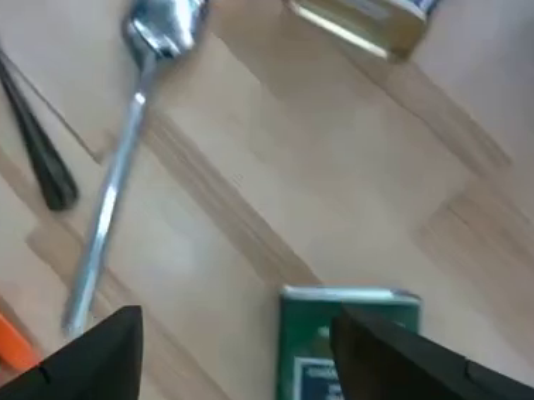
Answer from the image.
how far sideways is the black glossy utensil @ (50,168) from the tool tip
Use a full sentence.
Lining my fingers up with the black glossy utensil @ (50,168) takes a sideways move of 3.6 in to the left.
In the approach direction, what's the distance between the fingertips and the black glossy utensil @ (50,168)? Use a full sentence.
Depth-wise, along the approach, the black glossy utensil @ (50,168) lies in front of the fingers by 5.7 in.
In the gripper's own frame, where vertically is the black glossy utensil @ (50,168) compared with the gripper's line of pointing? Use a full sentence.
In the tool frame, the black glossy utensil @ (50,168)'s up/down displacement from the approach line is 0.4 in up.
